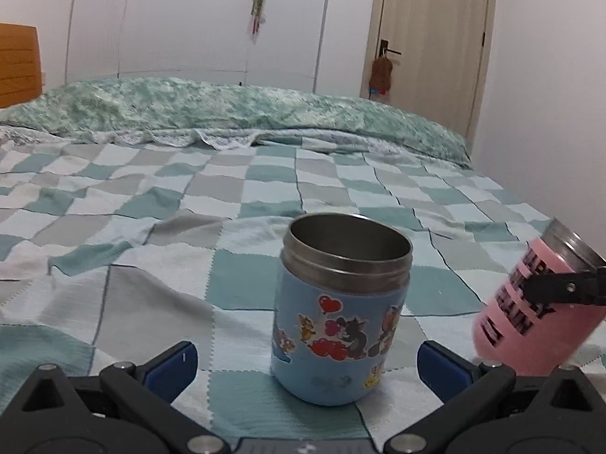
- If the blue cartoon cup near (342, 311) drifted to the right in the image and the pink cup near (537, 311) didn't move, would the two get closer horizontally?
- yes
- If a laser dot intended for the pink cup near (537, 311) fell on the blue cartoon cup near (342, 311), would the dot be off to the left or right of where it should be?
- left
